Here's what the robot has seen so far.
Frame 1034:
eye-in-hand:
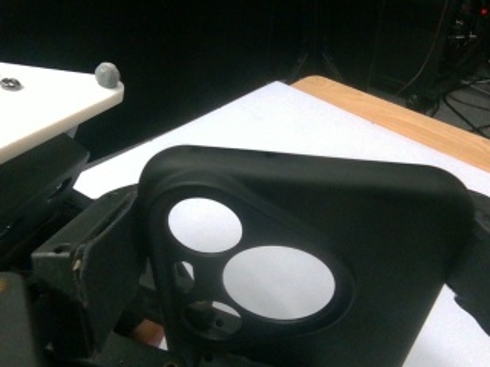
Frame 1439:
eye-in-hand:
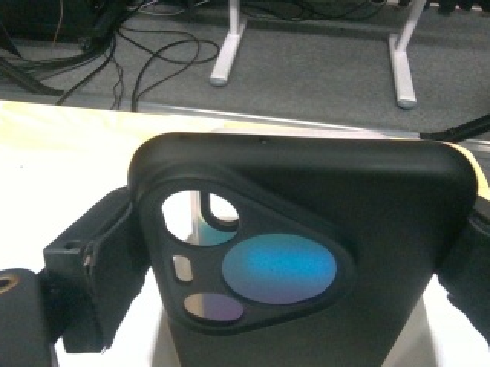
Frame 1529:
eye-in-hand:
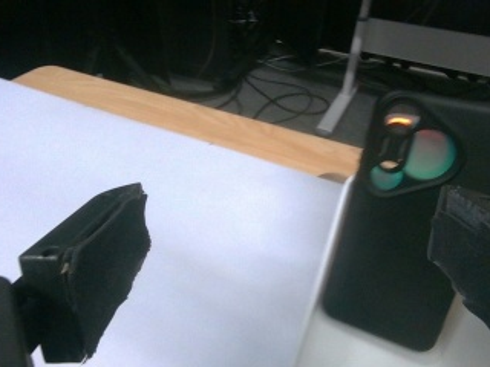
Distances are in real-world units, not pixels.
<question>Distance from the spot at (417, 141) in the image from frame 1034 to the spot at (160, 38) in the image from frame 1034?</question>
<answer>About 35.6 inches.</answer>
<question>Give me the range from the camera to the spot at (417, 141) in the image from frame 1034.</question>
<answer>About 17.9 inches.</answer>
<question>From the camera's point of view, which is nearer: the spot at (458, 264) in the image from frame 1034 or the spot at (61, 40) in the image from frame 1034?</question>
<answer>The spot at (458, 264) in the image from frame 1034.</answer>
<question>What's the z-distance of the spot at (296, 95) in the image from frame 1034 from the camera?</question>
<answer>About 21.3 inches.</answer>
